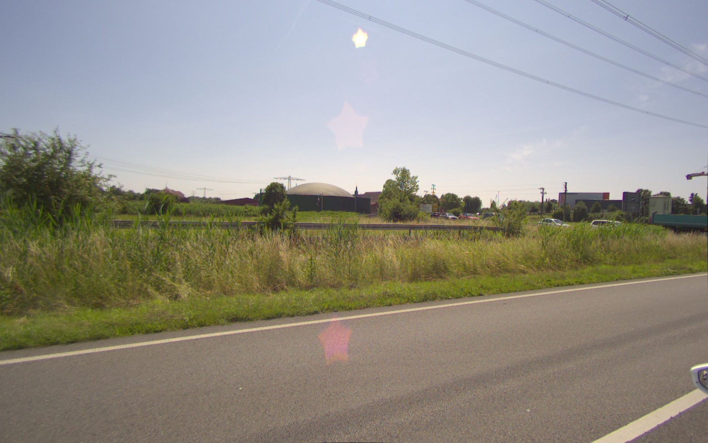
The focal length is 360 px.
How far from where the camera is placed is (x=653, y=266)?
41.7 ft

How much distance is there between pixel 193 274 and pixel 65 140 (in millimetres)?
9304

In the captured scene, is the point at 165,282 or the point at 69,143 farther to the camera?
the point at 69,143

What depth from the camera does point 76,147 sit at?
1282cm

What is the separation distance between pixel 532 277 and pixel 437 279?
111 inches

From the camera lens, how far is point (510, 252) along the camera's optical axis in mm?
12312

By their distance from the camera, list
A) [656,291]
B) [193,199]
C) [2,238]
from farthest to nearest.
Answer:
[193,199]
[656,291]
[2,238]

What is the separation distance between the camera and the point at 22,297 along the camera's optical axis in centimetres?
578

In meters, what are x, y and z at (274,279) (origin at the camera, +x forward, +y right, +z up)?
(7.97, -1.80, -1.16)

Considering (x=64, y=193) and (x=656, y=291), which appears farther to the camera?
(x=64, y=193)

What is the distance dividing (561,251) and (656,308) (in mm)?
7877

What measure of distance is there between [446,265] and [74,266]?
8573 millimetres

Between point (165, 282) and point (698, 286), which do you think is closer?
point (165, 282)

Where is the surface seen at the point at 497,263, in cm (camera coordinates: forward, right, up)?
(1159, 449, -120)

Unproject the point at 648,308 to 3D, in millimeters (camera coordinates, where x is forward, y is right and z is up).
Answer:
(6824, 5484, -1510)

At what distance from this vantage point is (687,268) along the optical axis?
1333 cm

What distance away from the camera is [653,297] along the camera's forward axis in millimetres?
7766

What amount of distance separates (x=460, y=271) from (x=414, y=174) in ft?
224

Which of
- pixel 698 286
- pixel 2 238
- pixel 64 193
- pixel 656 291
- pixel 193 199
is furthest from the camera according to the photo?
pixel 193 199

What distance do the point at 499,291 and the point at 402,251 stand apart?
282 cm

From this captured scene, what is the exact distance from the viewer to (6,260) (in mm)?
6106

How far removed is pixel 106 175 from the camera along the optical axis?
47.4ft

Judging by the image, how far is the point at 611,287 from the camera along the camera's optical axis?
882cm
